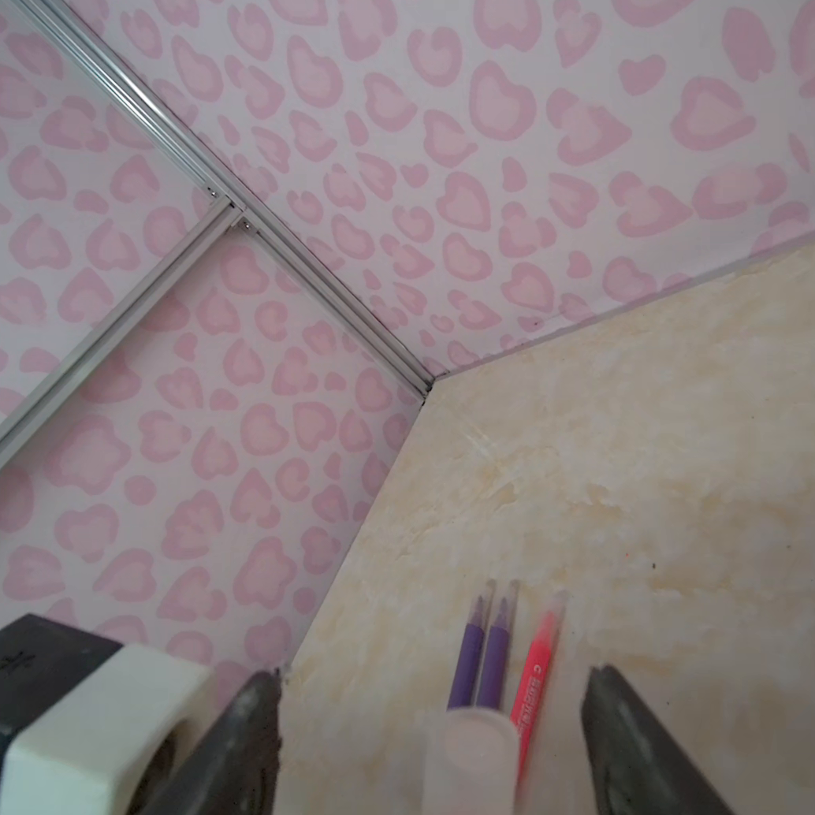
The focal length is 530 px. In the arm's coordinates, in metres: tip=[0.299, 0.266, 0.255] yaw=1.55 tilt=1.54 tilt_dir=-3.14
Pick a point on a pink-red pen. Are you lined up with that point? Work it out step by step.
Pink-red pen: at (536, 675)
Spot straight below the gripper: (503, 752)
Gap right in the picture ≈ -0.117 m (measured parallel to the ground, though from here the point appears right of the landing spot)
Gap up in the picture ≈ 0.177 m
Picture right, in the arm's axes = (cos(yaw), sin(yaw)) = (cos(1.55), sin(1.55)) = (0.021, 1.000)
Picture up, in the arm's axes = (-sin(yaw), cos(yaw)) = (-1.000, 0.021)
Move = gap right × picture right + gap up × picture up = -0.117 × (0.021, 1.000) + 0.177 × (-1.000, 0.021) = (-0.179, -0.113) m
Goal = tip + move = (0.299, 0.266) + (-0.179, -0.113) = (0.120, 0.153) m
Distance to move = √((-0.179)² + (-0.113)²) = 0.212 m
Lined up (within 0.02 m)? 0.212 ≥ 0.02, so no
